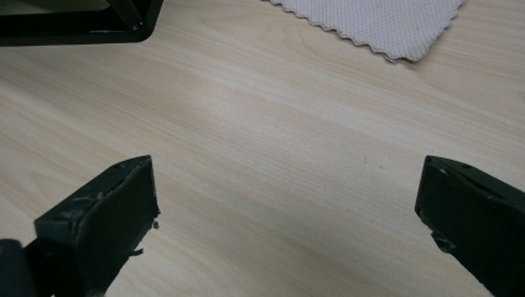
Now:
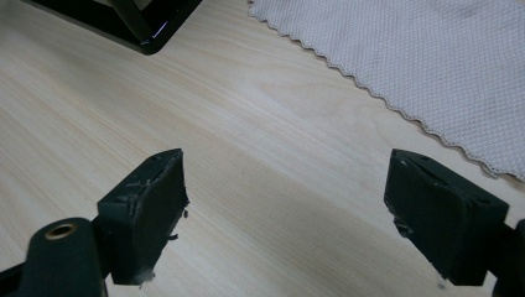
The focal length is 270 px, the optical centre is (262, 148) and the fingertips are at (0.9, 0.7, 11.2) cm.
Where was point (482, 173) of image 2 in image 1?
[385, 62]
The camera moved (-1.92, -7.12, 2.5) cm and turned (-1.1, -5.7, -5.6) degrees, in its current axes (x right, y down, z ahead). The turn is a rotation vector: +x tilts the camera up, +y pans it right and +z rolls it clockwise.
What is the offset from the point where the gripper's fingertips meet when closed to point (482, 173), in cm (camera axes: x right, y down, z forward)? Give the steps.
Same point in image 1: (385, 62)
Lens distortion: small
Without the rotation = (385, 62) rotated by (1.1, 5.7, 5.6) degrees = (429, 66)
Shift in y = 66 - 173 = -107 px
Pixels from centre = 66 - 148 = -82 px
Depth = (focal length * move down - pixels from centre * move ahead) / shift = (270 * (-7.12) - (-82) * 2.5) / (-107) = (-1922.4 - (-205)) / (-107) = -1717.4 / (-107) = 16.1 cm
Right of the camera ~ 13.3 cm
Down from the camera ~ 1.5 cm
Offset = (right, down, depth) - fingertips = (13.3, 1.5, 16.1) - (0.9, 0.7, 11.2) = (12.4, 0.8, 4.9) cm
Is that point where the fingertips would close? no
